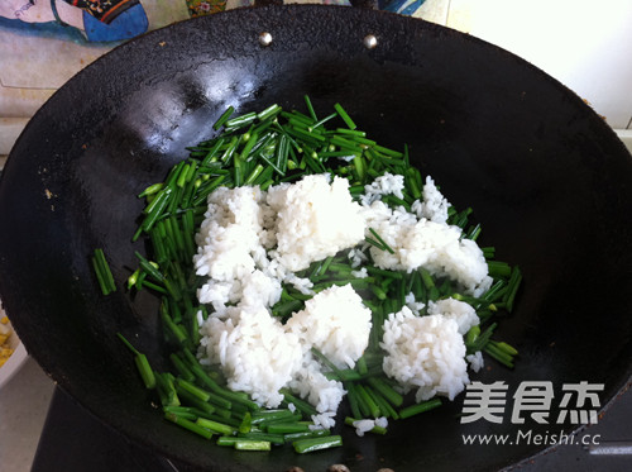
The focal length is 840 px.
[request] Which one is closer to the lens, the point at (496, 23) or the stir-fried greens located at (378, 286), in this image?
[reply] The stir-fried greens located at (378, 286).
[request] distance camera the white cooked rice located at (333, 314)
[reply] 40.1 cm.
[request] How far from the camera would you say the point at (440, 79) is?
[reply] 46.7 cm.
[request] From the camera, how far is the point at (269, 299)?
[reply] 42.2 cm.
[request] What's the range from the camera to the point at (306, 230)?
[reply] 42.6 cm.
